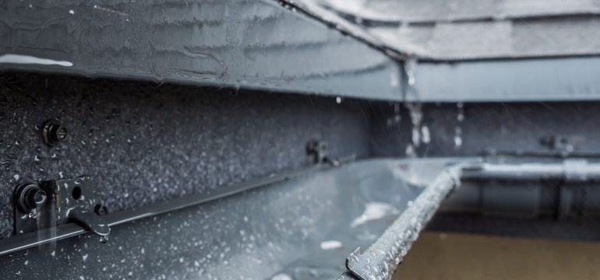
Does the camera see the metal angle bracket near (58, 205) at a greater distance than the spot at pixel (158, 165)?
no
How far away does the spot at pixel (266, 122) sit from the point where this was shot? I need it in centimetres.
approximately 82.8 centimetres
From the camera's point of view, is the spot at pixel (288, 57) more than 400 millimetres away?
yes
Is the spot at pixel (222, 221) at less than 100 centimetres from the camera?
yes
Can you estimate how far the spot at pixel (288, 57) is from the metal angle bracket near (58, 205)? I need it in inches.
approximately 9.6 inches
